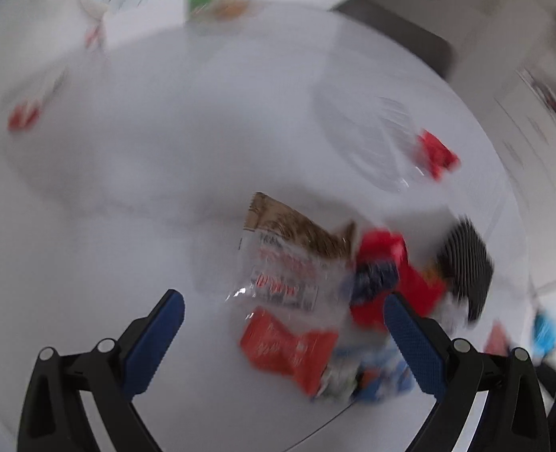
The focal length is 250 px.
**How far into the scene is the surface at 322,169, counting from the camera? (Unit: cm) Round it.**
26

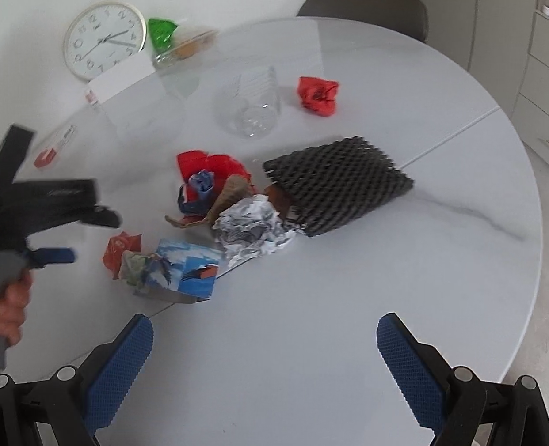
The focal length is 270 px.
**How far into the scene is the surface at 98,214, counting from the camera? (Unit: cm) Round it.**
19

